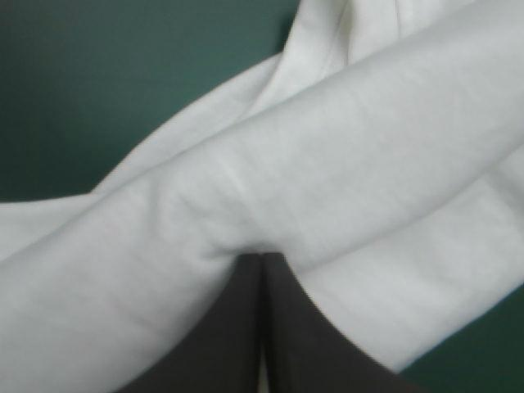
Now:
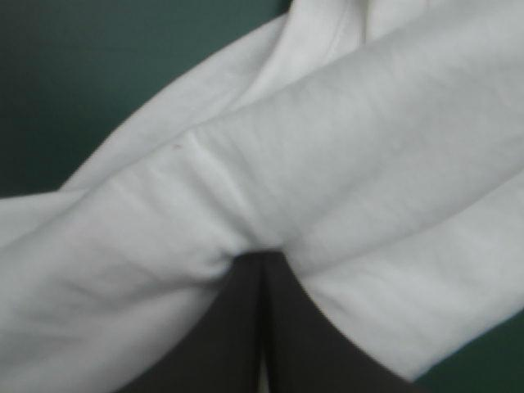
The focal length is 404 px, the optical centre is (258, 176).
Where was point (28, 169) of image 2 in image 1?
[55, 180]
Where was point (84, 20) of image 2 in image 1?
[107, 55]
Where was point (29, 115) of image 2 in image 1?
[57, 134]
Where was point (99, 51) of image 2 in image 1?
[118, 80]
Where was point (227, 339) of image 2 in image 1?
on the gripper
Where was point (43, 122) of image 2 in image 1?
[70, 139]
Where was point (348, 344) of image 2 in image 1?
on the gripper
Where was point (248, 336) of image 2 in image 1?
on the gripper
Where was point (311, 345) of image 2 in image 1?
on the gripper
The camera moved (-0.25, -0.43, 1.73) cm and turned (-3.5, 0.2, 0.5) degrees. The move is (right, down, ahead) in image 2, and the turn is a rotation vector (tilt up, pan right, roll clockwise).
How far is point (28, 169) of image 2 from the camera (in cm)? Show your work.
In image 1: (55, 180)
Lens distortion: small
Without the rotation = (55, 180) rotated by (3.5, -0.2, -0.5) degrees = (53, 157)
Disparity in x = 53 - 28 = 25 px
Pixels from centre = 53 - 258 = -205 px
Depth = (focal length * move right - pixels from centre * move ahead) / disparity = (404 * (-0.25) - (-205) * 1.73) / 25 = (-101 - (-354.65)) / 25 = 253.65 / 25 = 10.1 cm
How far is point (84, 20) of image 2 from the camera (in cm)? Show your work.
In image 1: (107, 55)
Lens distortion: small
Without the rotation = (107, 55) rotated by (3.5, -0.2, -0.5) degrees = (101, 29)
Disparity in x = 101 - 84 = 17 px
Pixels from centre = 101 - 258 = -157 px
Depth = (focal length * move right - pixels from centre * move ahead) / disparity = (404 * (-0.25) - (-157) * 1.73) / 17 = (-101 - (-271.61)) / 17 = 170.61 / 17 = 10.0 cm
